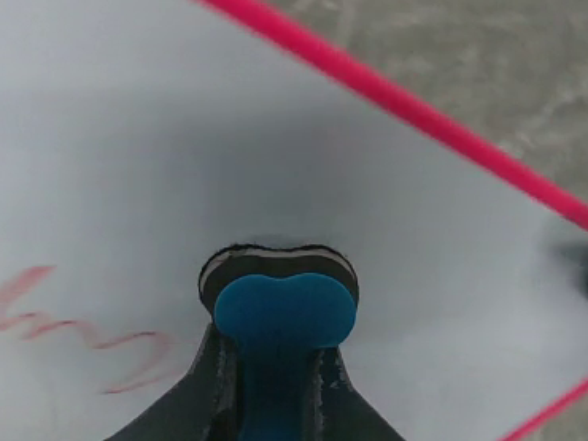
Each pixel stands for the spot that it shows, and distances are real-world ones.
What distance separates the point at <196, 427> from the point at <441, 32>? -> 362 mm
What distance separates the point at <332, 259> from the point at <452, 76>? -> 309 mm
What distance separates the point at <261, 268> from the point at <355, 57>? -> 275 mm
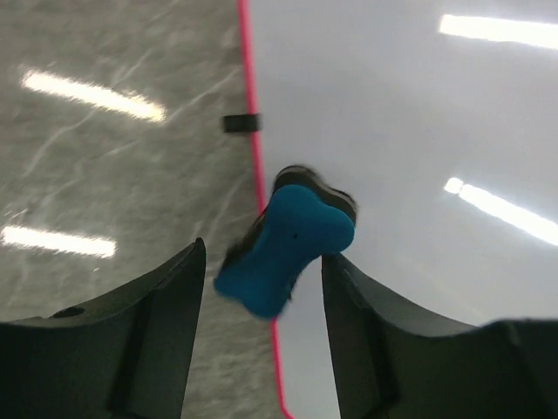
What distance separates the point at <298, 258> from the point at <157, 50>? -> 214 mm
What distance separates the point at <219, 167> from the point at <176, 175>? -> 36 mm
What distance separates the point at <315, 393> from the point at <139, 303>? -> 289 mm
